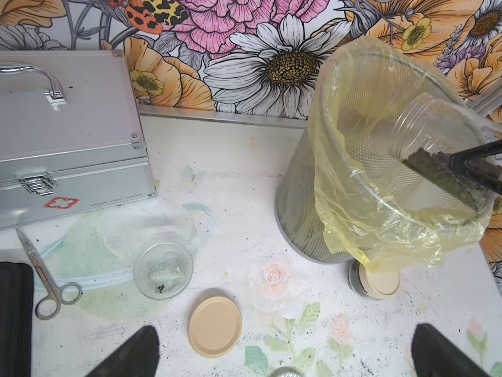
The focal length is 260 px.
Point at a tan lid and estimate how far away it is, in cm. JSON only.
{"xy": [215, 324], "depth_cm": 40.2}
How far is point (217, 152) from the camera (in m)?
0.55
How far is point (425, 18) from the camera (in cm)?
49.5
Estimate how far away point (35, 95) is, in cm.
31.7
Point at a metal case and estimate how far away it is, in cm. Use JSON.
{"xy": [33, 152], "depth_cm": 29.5}
